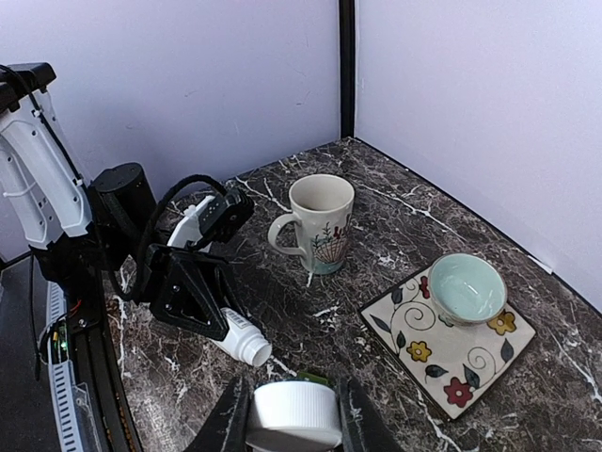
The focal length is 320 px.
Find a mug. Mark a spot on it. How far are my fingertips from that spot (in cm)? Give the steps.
Where the fingertips would meet: pixel (293, 390), depth ≈ 9.4 cm
Mug: pixel (321, 198), depth ≈ 48.8 cm
Forward = object depth - fingertip depth = 48.8 - 9.4 = 39.4 cm
Right of the fingertips ≈ 4.4 cm
Down from the fingertips ≈ -9.6 cm
Straight-line distance = √(forward² + right² + down²) = √(39.4² + 4.4² + (-9.6)²) = 40.8 cm
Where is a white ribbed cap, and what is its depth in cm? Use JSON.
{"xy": [293, 414], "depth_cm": 7.2}
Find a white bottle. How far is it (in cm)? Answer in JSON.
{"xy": [245, 344], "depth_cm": 25.2}
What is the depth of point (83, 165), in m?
0.59
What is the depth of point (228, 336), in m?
0.26
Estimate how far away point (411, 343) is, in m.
0.40
